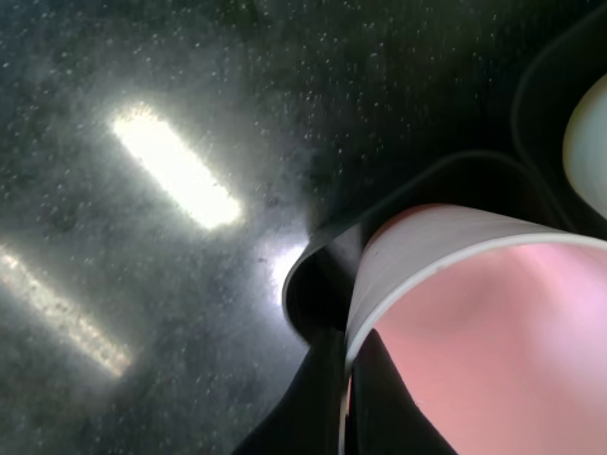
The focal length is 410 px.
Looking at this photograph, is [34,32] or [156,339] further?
[156,339]

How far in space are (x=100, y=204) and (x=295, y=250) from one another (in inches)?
3.20

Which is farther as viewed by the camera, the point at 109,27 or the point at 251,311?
the point at 251,311

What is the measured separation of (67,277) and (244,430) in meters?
0.110

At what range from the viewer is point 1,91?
0.517 feet

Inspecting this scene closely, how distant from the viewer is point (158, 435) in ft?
0.679

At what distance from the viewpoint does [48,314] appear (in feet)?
0.612

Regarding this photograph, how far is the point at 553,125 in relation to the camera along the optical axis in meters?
0.154

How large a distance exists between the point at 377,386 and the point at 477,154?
113mm

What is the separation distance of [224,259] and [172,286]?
26 mm

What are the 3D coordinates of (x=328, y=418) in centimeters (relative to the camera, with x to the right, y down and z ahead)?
(0.4, 3.1, 6.7)

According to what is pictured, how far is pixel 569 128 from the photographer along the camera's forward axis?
0.149 meters

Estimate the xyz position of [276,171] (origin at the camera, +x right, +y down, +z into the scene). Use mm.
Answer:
(-11, -22, 164)

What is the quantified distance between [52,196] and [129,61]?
0.063 meters

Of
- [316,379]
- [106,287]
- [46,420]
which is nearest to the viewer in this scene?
[316,379]

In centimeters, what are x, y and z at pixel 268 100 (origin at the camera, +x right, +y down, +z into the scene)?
(-1.3, -4.8, 15.6)

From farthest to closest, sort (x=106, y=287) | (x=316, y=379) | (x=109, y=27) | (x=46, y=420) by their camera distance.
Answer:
(x=46, y=420) → (x=106, y=287) → (x=109, y=27) → (x=316, y=379)

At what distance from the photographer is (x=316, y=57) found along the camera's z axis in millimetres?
150

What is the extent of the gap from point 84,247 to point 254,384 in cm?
9.8

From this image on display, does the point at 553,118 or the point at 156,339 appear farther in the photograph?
the point at 156,339

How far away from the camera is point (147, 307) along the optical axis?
0.605ft

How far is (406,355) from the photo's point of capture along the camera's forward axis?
14.2cm

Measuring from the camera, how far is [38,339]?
0.626ft
